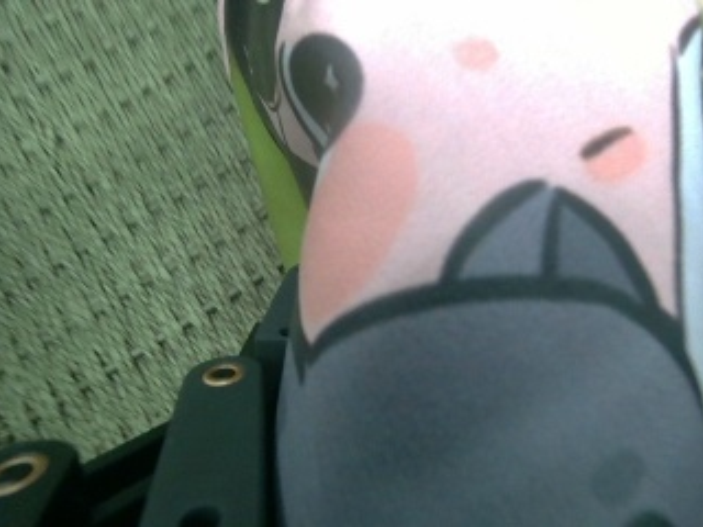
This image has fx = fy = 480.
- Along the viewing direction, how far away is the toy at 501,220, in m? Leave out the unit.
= 0.051
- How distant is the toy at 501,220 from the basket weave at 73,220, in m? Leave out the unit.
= 0.183
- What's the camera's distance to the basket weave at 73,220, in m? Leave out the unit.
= 0.186
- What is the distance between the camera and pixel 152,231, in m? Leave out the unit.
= 0.185
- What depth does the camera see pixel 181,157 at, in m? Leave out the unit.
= 0.194
